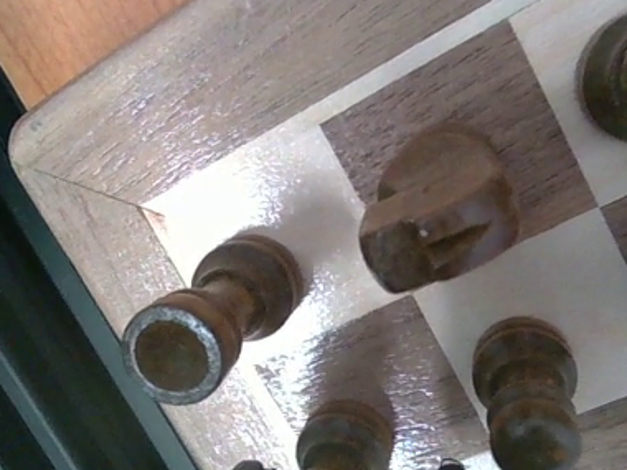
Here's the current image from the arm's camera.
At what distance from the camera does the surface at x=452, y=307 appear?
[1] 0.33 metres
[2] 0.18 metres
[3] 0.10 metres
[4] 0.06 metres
[3]
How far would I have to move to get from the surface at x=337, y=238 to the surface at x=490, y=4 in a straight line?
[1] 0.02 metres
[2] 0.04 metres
[2]
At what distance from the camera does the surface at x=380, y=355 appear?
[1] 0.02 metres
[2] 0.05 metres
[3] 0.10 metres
[3]
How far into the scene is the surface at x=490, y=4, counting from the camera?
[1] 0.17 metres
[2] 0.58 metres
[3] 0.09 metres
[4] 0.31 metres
[3]
